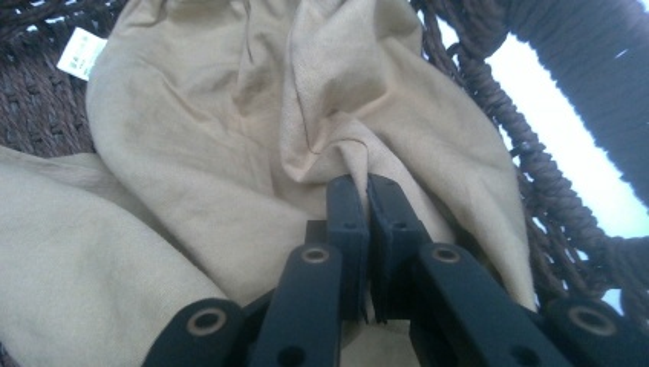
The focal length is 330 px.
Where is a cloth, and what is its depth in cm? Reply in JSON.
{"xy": [260, 97], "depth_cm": 15.3}
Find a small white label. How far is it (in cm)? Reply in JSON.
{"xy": [84, 48], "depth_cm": 18.1}
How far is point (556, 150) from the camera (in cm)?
12.4
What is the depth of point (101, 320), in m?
0.093
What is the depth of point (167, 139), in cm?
12.9
